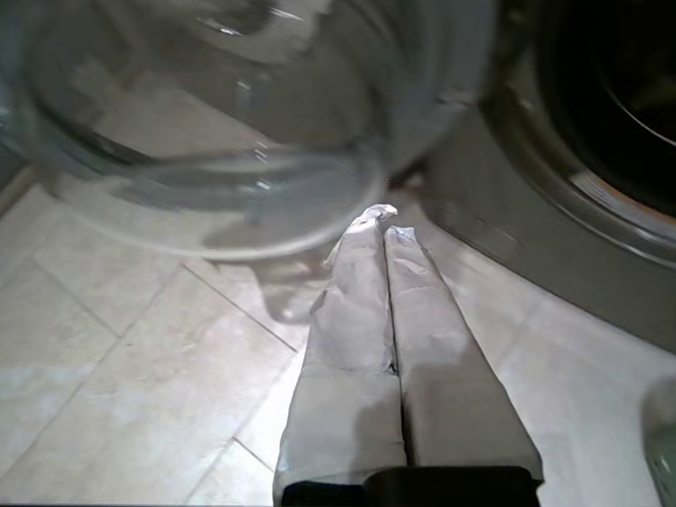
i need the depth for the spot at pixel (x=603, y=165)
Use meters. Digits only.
0.597
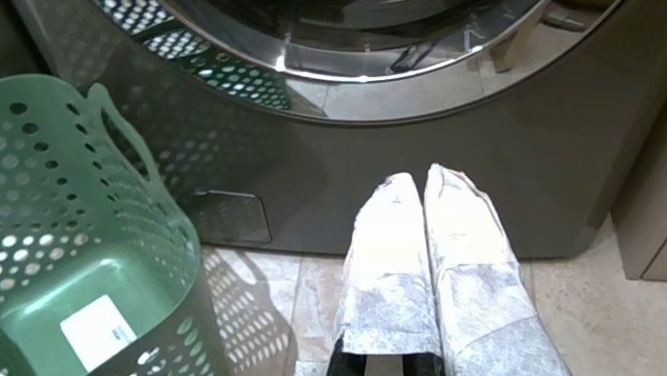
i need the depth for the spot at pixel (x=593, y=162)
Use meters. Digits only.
0.687
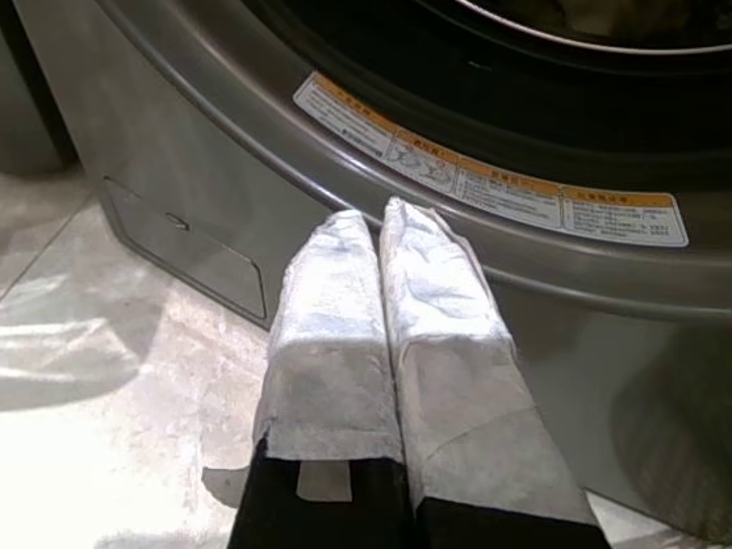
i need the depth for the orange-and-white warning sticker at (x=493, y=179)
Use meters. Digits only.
0.499
